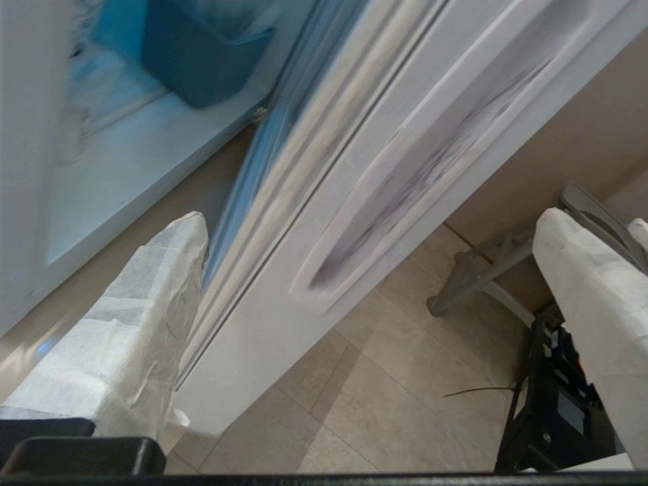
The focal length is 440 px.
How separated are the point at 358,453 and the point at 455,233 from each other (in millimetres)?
1127

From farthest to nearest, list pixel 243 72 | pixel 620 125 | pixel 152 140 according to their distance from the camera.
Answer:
pixel 620 125 → pixel 243 72 → pixel 152 140

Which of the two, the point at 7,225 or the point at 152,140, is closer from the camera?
the point at 7,225

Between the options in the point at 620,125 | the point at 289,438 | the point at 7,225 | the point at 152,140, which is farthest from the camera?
the point at 620,125

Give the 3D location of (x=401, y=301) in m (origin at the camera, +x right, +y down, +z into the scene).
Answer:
(0.300, 0.227, 1.703)

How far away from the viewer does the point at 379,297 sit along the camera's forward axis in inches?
64.48

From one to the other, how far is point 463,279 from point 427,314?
0.20 metres

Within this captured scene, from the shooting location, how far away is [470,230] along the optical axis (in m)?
1.96

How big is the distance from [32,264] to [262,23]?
318 millimetres

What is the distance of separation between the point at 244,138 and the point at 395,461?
1153 mm

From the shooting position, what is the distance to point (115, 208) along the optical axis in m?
0.33

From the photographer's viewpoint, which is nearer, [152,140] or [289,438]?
[152,140]

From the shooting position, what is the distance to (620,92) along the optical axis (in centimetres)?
147.8

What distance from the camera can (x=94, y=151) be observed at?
1.121 feet

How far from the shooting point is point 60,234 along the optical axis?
0.950ft

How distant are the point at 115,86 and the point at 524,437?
1.950 feet

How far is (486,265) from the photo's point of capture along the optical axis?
1754 millimetres

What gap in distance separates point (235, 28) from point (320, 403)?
42.74 inches

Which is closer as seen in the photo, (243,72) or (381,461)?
(243,72)

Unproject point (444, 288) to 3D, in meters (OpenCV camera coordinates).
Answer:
(0.495, 0.189, 1.812)

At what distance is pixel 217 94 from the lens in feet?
1.48

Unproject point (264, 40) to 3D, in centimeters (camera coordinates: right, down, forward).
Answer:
(-6.2, -20.7, 45.9)

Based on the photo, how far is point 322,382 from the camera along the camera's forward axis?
1.33 m
